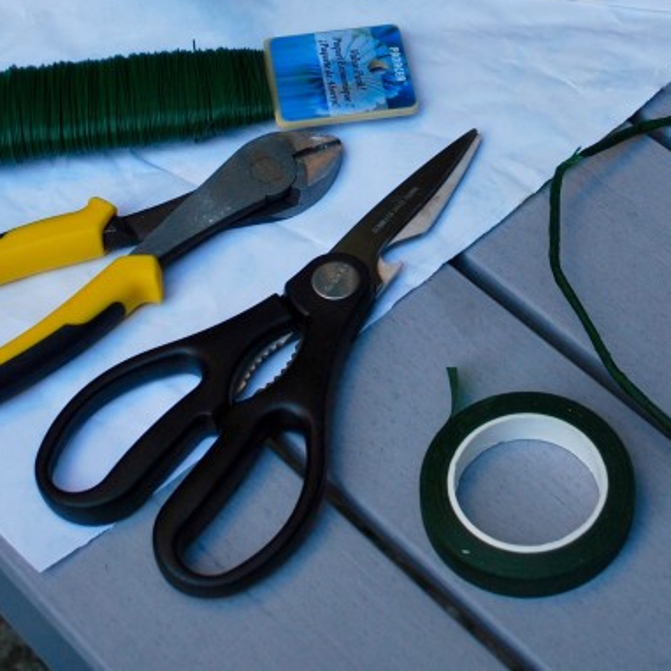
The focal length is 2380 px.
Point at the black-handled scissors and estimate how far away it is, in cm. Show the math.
Pixel: (243, 415)
Opposite edges: (108, 522), (478, 137)
Span in pixels = √((478 - 108)² + (522 - 137)²) = 534 px
True span ≈ 19.5 cm
Depth = focal length × true span / span in pixels = 2380 × 19.5 / 534 = 86.9 cm
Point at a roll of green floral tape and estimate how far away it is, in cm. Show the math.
Pixel: (510, 554)
Opposite edges: (422, 469), (633, 519)
Span in pixels = √((633 - 422)² + (519 - 469)²) = 217 px
True span ≈ 7.7 cm
Depth = focal length × true span / span in pixels = 2380 × 7.7 / 217 = 84.5 cm
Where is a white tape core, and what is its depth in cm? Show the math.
Pixel: (527, 432)
Opposite edges: (448, 466), (606, 471)
Span in pixels = √((606 - 448)² + (471 - 466)²) = 158 px
True span ≈ 5.8 cm
Depth = focal length × true span / span in pixels = 2380 × 5.8 / 158 = 87.4 cm
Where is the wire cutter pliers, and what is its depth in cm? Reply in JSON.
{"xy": [95, 301], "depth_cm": 88.1}
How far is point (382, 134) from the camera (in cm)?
96.6
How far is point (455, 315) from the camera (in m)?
0.91
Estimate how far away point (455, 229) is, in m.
0.94
